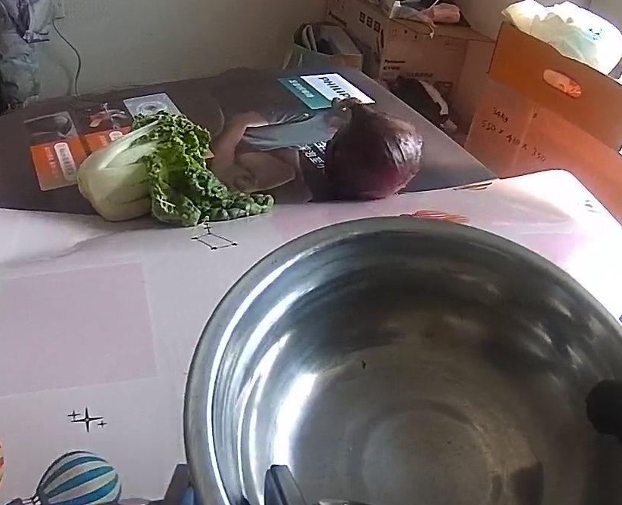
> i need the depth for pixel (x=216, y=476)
About 130 millimeters
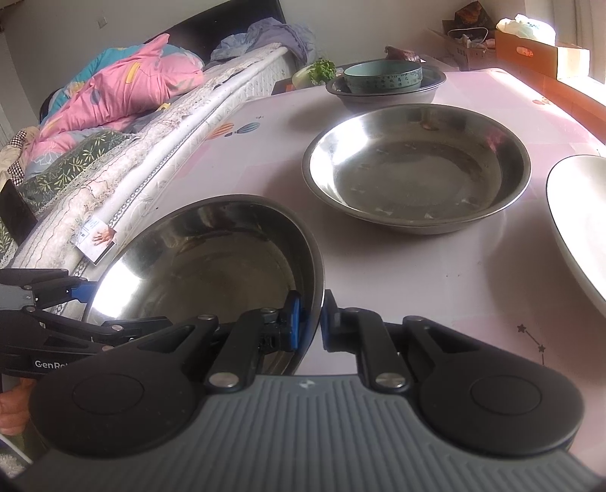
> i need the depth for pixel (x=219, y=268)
About 198 millimeters
